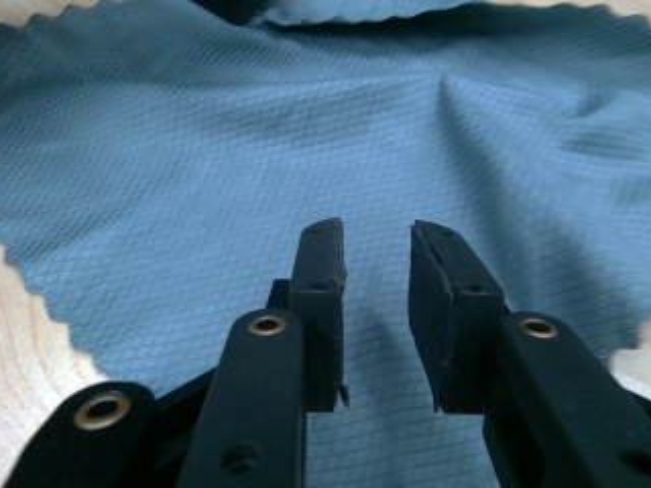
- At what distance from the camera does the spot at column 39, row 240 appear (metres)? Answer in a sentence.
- The distance between the lens and the spot at column 39, row 240 is 0.143 metres.
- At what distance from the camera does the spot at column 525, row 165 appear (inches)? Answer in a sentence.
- The z-distance from the camera to the spot at column 525, row 165 is 6.0 inches.
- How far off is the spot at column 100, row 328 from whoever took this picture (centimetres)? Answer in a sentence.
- From where the picture was taken, the spot at column 100, row 328 is about 12.8 centimetres away.
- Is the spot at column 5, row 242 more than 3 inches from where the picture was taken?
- yes
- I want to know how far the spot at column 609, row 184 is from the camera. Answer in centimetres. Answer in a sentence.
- In this image, the depth of the spot at column 609, row 184 is roughly 14.7 centimetres.
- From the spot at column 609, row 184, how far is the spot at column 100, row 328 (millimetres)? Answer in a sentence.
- The Euclidean distance from the spot at column 609, row 184 to the spot at column 100, row 328 measures 169 millimetres.
